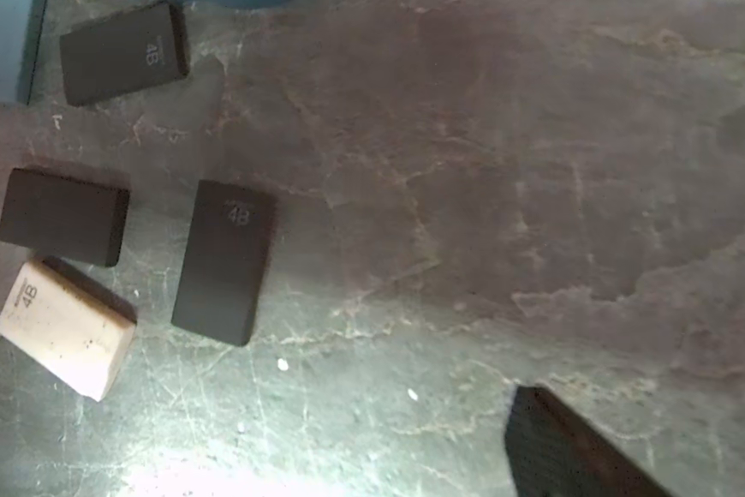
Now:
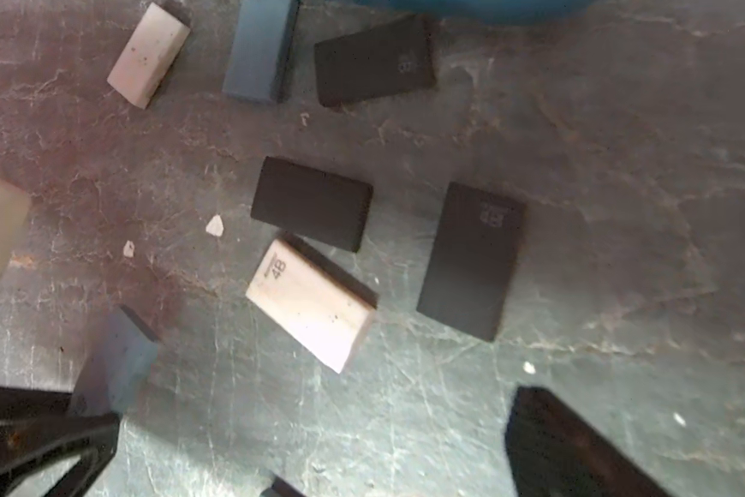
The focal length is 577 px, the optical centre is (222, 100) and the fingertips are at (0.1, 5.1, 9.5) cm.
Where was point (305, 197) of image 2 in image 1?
[55, 211]
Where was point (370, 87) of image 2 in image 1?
[120, 82]
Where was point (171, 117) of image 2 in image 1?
out of view
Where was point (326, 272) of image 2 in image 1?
[82, 292]
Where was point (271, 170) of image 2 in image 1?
[18, 184]
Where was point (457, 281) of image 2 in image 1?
[212, 284]
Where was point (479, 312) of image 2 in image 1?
[234, 314]
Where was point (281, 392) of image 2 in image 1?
[42, 431]
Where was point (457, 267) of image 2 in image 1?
[211, 270]
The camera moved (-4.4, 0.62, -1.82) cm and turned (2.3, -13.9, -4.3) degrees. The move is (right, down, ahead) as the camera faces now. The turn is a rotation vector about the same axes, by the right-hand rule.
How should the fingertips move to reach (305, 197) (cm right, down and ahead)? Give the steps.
Match in image 1: (55, 211)
Lens distortion: small
With the camera's turn undone = (55, 211) rotated by (-2.3, 13.9, 4.3) degrees = (190, 223)
Shift in x = 190 − 305 = -115 px
Pixels from centre = 190 − 222 = -32 px
Depth = (focal length × move right − pixels from centre × move ahead) ÷ shift = (577 × (-4.4) − (-32) × (-1.82)) ÷ (-115) = (-2538.8 − 58.24) ÷ (-115) = -2597.04 ÷ (-115) = 22.6 cm
Right of the camera ≈ 3.3 cm
Down from the camera ≈ 3.6 cm
From the fingertips = (right, down, depth) − fingertips = (3.3, 3.6, 22.6) − (0.1, 5.1, 9.5) = (3.2, -1.5, 13.1) cm
Would the fingertips close on that exact spot? no
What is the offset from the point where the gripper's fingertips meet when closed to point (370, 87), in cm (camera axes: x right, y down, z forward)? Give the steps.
Match in image 1: (120, 82)
Lens distortion: small
With the camera's turn undone = (120, 82) rotated by (-2.3, 13.9, 4.3) degrees = (262, 103)
Shift in x = 262 − 370 = -108 px
Pixels from centre = 262 − 222 = 40 px
Depth = (focal length × move right − pixels from centre × move ahead) ÷ shift = (577 × (-4.4) − 40 × (-1.82)) ÷ (-108) = (-2538.8 − (-72.8)) ÷ (-108) = -2466 ÷ (-108) = 22.8 cm
Right of the camera = (x − centre x) × depth ÷ focal length = (370 − 222) × 22.8 ÷ 577 = 5.8 cm
Down from the camera = (y − centre y) × depth ÷ focal length = (87 − 100) × 22.8 ÷ 577 = -0.5 cm
From the fingertips = (right, down, depth) − fingertips = (5.8, -0.5, 22.8) − (0.1, 5.1, 9.5) = (5.7, -5.6, 13.3) cm
Would the fingertips close on that exact spot? no
